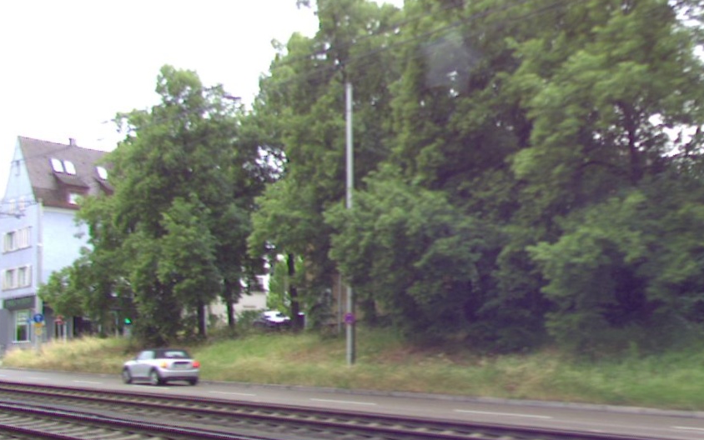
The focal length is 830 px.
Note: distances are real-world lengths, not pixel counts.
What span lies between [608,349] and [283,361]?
15.7 metres

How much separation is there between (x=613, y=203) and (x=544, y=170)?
419 cm

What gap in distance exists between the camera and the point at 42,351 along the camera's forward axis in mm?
56907

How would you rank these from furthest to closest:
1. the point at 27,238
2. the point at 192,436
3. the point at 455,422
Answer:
1. the point at 27,238
2. the point at 455,422
3. the point at 192,436

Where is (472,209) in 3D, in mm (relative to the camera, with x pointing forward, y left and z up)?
(28487, -4119, 379)

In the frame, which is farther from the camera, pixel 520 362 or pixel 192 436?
pixel 520 362

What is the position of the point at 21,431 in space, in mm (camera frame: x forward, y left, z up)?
(16091, 5856, -3760)

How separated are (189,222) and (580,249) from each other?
2634cm

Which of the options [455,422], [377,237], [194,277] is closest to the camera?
[455,422]

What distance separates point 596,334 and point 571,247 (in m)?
3.15

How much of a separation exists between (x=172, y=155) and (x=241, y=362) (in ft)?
42.5

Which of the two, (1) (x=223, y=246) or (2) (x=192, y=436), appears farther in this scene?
(1) (x=223, y=246)

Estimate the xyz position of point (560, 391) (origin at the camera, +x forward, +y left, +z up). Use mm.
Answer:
(21196, -5474, -4359)

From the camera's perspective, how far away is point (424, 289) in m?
26.5

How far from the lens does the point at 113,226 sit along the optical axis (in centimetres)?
4792

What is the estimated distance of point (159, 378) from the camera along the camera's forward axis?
32972mm

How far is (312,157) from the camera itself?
3553 cm

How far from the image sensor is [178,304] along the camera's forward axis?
143 feet

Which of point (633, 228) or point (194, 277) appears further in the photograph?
point (194, 277)

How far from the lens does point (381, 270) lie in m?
32.2

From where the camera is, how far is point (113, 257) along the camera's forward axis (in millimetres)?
48870

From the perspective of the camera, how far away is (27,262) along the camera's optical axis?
72.0m

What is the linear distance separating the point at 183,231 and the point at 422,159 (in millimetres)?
17959
